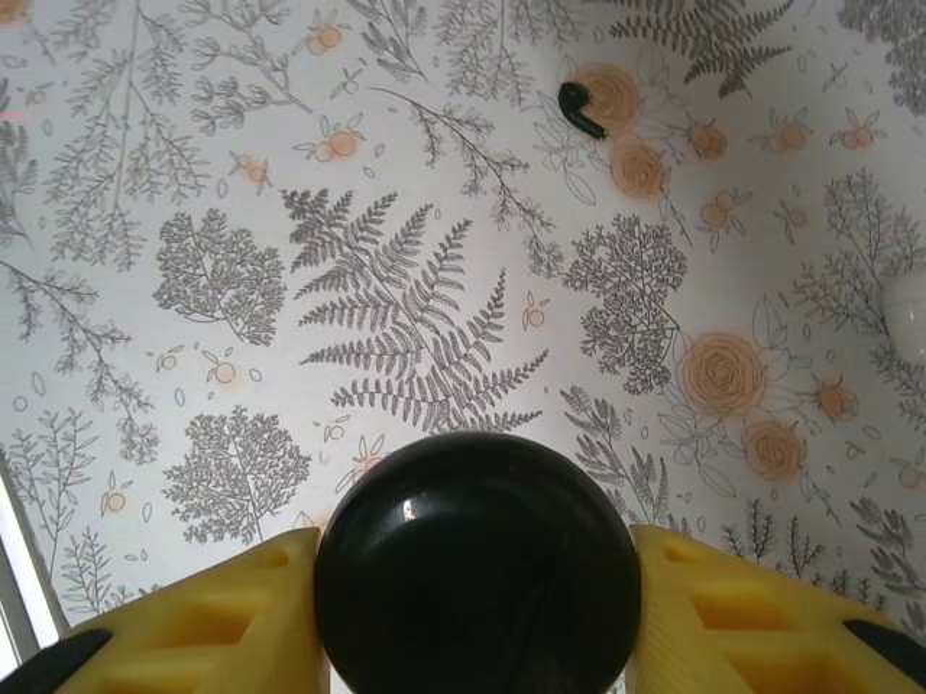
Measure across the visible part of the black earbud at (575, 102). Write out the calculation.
Real size ≈ 2.9 cm
Opposite edges: (566, 81), (588, 133)
Apparent size = √((588 − 566)² + (133 − 81)²) = 56 px
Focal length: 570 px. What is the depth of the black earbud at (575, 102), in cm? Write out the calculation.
Depth = focal length × real size ÷ apparent size = 570 × 2.9 ÷ 56 = 29.5 cm
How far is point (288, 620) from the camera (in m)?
0.067
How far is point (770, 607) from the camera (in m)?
0.066
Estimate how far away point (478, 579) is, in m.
0.074
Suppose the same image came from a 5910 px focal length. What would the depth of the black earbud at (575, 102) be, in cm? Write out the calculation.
Depth = focal length × real size ÷ apparent size = 5910 × 2.9 ÷ 56 = 306.1 cm
